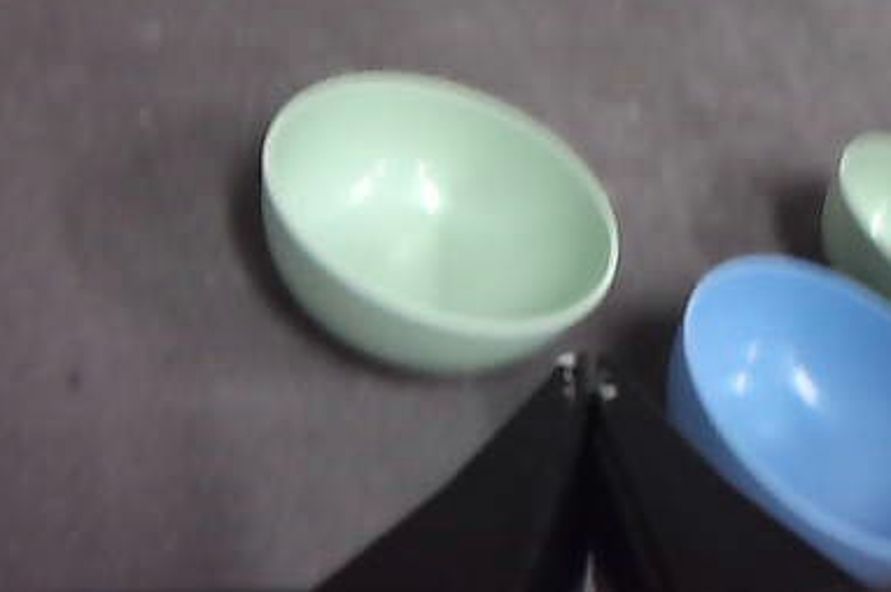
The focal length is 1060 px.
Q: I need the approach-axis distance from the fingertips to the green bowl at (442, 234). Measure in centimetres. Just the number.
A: 29.3
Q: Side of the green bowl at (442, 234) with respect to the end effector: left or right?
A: left
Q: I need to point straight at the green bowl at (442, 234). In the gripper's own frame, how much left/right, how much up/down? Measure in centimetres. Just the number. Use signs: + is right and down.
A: [-6.1, 10.6]
